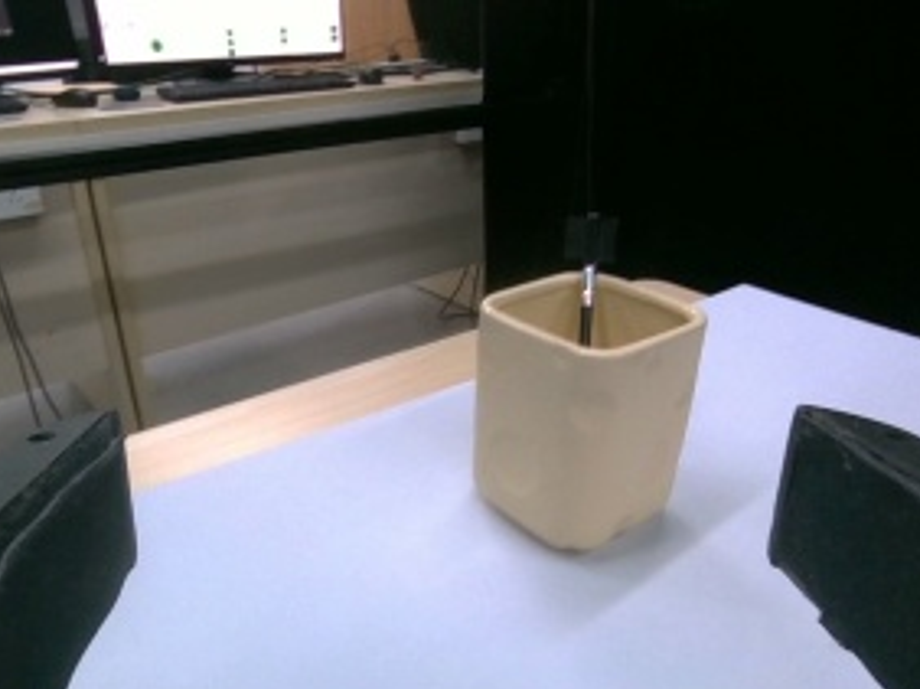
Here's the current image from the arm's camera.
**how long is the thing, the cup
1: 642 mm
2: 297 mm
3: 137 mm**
3

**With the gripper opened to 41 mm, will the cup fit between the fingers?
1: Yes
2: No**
2

